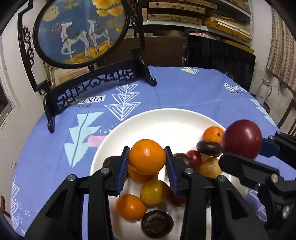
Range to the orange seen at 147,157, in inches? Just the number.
3.9
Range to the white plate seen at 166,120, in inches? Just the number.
9.1
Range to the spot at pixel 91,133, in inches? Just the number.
9.4
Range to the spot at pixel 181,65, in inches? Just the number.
39.1
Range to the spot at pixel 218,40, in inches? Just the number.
32.5
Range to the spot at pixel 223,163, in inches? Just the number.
2.7
